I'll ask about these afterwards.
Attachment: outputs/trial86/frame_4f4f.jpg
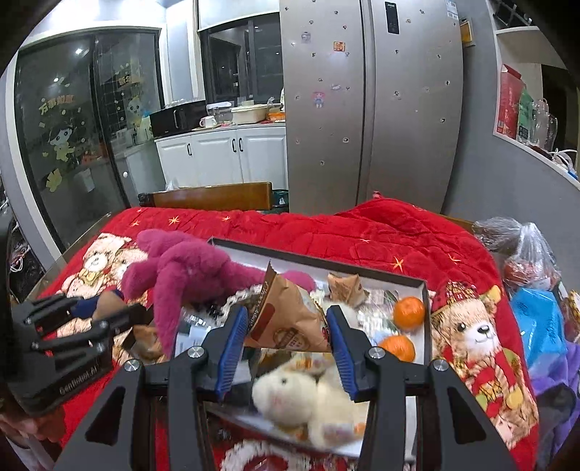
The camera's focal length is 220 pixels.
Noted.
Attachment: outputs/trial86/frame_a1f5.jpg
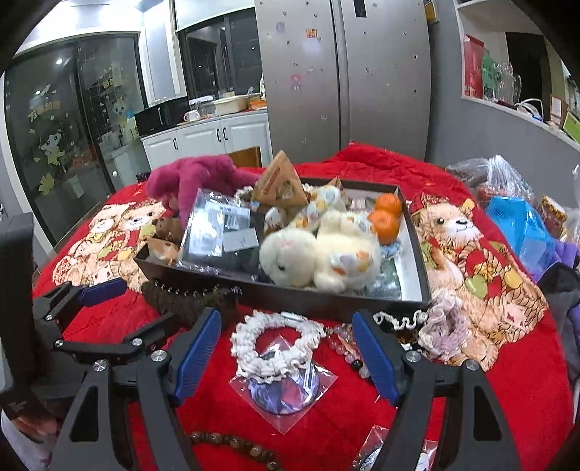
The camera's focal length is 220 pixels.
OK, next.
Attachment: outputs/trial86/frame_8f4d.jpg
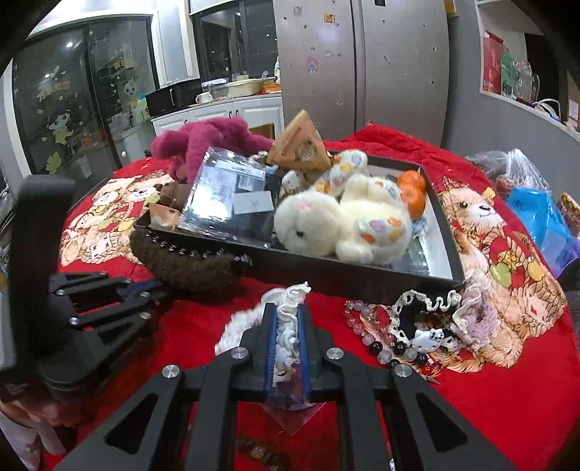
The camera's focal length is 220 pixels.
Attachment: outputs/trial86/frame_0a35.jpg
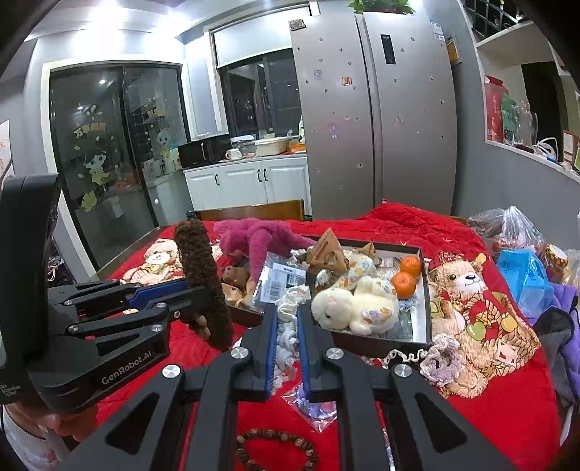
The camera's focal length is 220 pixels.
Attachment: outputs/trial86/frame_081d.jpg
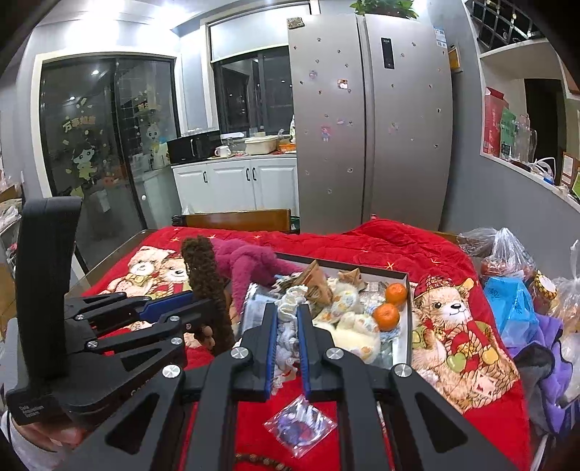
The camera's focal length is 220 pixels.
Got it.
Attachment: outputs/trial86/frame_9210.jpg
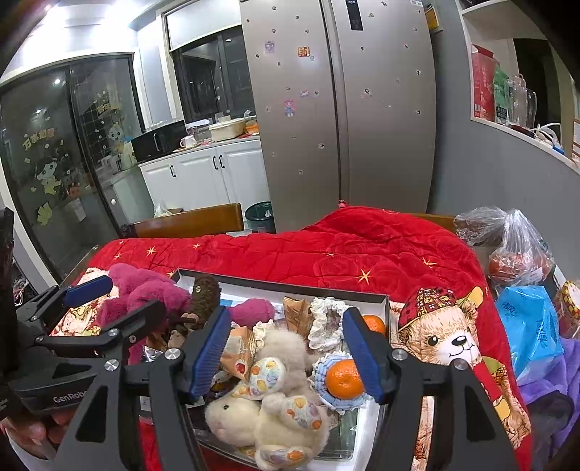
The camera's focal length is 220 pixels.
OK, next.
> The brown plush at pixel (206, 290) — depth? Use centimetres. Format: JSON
{"result_cm": 21.4}
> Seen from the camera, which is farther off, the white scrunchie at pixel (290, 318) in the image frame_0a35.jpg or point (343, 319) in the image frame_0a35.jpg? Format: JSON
{"result": "point (343, 319) in the image frame_0a35.jpg"}
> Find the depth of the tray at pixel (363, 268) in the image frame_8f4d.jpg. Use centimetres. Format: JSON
{"result_cm": 13.6}
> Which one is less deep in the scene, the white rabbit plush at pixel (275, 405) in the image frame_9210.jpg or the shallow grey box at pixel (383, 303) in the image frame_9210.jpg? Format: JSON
{"result": "white rabbit plush"}
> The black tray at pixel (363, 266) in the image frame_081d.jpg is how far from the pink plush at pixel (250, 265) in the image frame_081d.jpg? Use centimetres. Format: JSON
{"result_cm": 20.1}
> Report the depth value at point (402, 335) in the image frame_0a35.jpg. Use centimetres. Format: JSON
{"result_cm": 23.7}
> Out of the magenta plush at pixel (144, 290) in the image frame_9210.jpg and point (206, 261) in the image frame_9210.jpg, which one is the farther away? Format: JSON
{"result": "point (206, 261) in the image frame_9210.jpg"}
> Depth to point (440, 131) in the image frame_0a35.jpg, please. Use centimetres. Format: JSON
{"result_cm": 85.0}
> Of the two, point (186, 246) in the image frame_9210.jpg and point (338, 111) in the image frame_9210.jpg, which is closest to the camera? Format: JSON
{"result": "point (186, 246) in the image frame_9210.jpg"}
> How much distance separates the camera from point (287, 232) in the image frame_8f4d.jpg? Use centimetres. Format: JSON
{"result_cm": 16.3}
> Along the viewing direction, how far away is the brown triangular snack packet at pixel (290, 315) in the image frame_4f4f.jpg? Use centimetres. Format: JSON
{"result_cm": 9.9}
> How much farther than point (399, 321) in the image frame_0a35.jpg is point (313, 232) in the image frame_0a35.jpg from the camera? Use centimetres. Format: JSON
{"result_cm": 25.5}
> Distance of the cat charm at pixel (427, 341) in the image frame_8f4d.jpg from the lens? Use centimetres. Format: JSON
{"result_cm": 11.8}
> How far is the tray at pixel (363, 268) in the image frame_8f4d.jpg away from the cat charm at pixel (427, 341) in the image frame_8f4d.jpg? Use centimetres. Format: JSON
{"result_cm": 7.0}
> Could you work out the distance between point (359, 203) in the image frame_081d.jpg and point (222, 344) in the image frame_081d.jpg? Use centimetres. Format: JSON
{"result_cm": 119.1}
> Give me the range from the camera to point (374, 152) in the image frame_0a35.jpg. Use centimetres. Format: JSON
{"result_cm": 106.5}
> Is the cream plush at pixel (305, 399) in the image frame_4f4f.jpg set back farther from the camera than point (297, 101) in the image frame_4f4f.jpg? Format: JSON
{"result": false}
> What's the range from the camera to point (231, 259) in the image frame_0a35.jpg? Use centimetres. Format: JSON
{"result_cm": 46.5}
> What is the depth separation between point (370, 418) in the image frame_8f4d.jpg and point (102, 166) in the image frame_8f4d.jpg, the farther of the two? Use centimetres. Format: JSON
{"result_cm": 130.1}
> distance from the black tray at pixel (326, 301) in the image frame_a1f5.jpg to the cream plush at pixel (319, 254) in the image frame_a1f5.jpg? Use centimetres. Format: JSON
{"result_cm": 3.8}
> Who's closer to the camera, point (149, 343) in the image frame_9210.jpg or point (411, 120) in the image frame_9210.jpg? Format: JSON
{"result": "point (149, 343) in the image frame_9210.jpg"}
